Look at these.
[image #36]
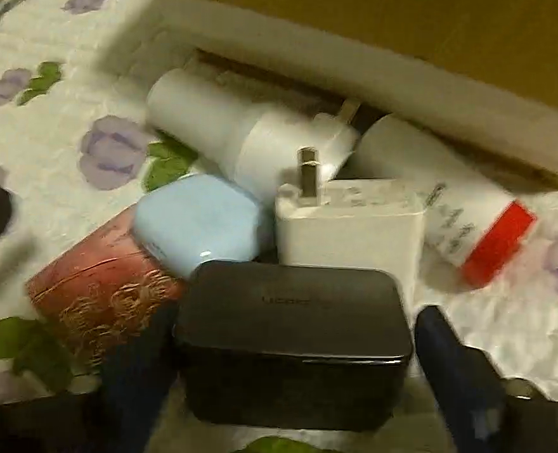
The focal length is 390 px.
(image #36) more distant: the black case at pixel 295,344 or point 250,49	point 250,49
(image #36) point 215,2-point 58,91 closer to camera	point 215,2
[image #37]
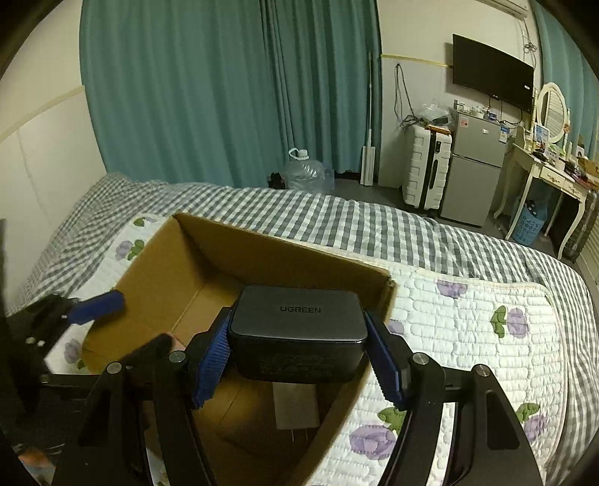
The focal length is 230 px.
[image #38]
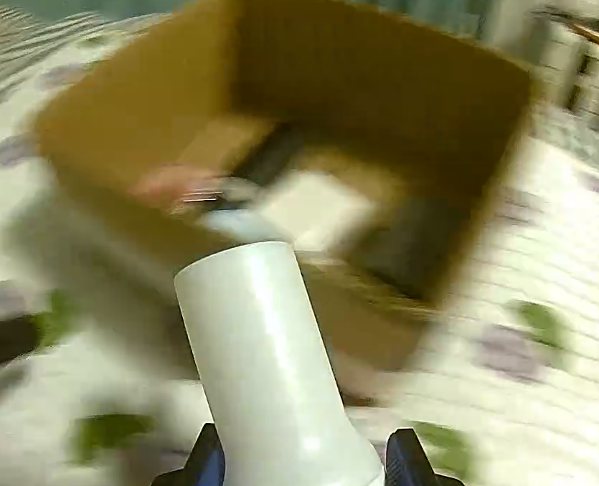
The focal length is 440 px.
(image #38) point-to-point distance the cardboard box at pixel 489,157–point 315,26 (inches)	5.9
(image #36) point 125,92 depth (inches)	8.2
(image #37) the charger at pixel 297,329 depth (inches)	3.9
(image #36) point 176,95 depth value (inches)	6.8
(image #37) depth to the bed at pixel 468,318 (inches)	8.5
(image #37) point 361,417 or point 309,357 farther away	point 361,417
